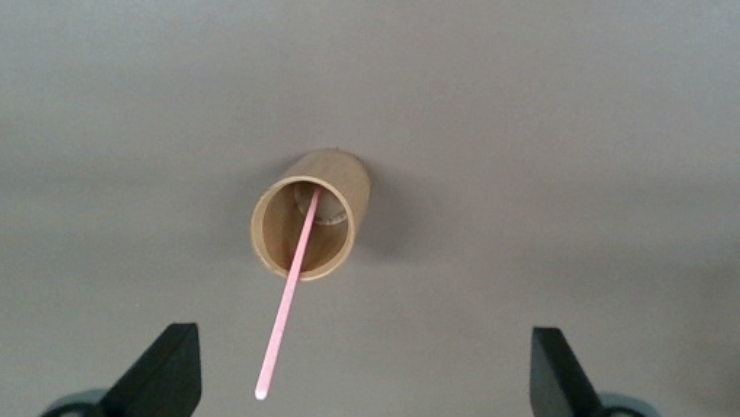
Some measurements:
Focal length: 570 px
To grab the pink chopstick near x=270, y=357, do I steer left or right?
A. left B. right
A.
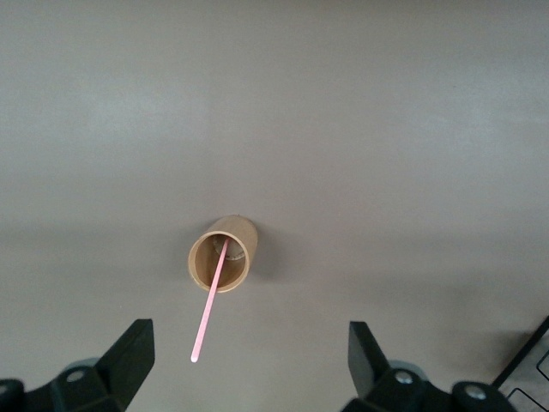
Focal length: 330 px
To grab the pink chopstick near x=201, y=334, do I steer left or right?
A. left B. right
A.
